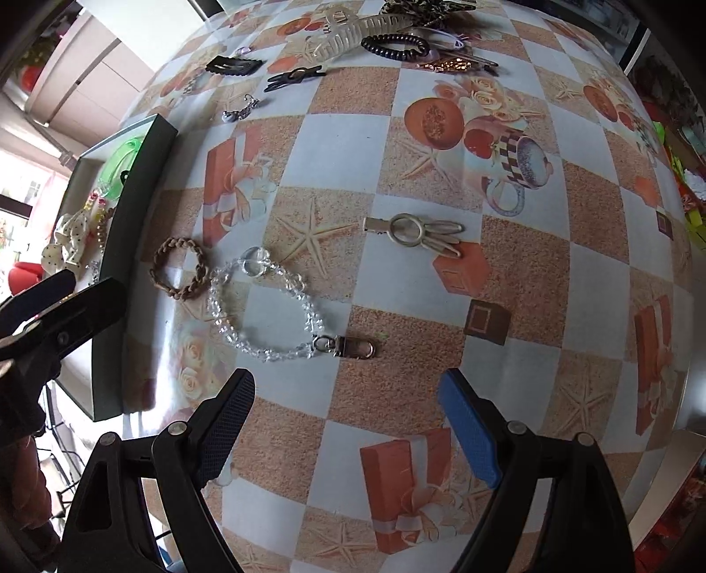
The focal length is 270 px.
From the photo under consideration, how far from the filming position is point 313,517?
135 millimetres

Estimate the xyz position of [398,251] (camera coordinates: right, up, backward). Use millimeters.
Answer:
(29, 26, -144)

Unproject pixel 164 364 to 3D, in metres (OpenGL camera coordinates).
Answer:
(-0.136, -0.048, -0.168)

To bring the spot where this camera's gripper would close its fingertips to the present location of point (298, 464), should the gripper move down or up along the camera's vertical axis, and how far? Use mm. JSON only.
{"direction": "down", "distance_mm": 63}

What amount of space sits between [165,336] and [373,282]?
15.6cm

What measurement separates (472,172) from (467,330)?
0.312ft

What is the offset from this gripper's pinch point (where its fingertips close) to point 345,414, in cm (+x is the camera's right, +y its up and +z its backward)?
(-0.1, -2.6, -1.1)

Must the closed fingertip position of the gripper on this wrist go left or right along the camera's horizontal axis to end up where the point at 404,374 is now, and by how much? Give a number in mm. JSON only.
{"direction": "right", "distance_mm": 30}

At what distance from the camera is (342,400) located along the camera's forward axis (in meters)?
0.141

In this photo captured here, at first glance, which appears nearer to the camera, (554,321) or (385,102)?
(554,321)

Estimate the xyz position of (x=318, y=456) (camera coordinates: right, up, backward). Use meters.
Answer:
(-0.016, -0.091, -0.140)

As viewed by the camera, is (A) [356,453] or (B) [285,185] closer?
(A) [356,453]

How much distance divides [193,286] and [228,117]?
0.146 metres

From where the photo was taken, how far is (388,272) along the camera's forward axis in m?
0.143

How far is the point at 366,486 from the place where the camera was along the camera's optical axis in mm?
132

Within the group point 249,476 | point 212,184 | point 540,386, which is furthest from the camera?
point 212,184

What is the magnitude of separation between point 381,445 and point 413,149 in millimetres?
177

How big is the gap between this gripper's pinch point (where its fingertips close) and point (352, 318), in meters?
0.031

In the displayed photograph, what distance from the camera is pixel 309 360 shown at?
147 millimetres

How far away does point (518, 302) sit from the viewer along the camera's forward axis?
0.128 metres

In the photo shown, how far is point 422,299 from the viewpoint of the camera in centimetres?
13.9

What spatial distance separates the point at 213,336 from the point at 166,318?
0.050 m

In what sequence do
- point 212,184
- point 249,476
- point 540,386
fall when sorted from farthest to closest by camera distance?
point 212,184 → point 249,476 → point 540,386

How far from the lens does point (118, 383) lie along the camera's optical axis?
17.4 centimetres

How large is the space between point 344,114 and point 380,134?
0.033 meters

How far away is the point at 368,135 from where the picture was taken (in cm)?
15.5

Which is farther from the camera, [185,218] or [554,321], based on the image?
[185,218]
